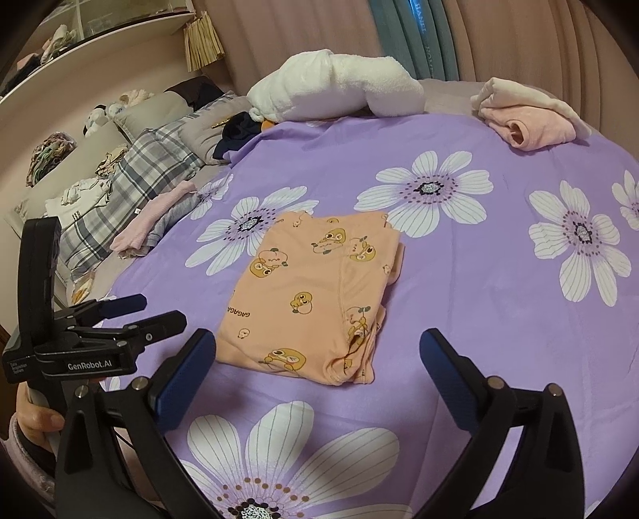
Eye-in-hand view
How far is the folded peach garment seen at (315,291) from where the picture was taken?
I'd say 0.256 metres.
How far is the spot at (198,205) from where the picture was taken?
I'd say 0.623 metres.
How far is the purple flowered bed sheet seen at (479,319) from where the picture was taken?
I'd say 0.205 metres.
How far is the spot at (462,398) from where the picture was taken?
I'd say 0.066 metres.
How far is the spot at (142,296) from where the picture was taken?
I'd say 0.217 metres.
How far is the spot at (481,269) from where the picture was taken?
I'd say 0.244 metres.
